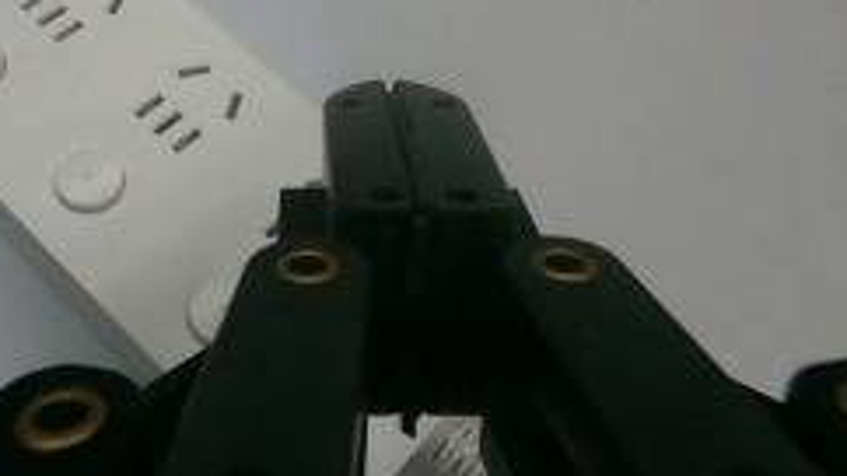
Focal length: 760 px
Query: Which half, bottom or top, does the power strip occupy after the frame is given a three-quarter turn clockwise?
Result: Bottom.
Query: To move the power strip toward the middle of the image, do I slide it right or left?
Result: Right.
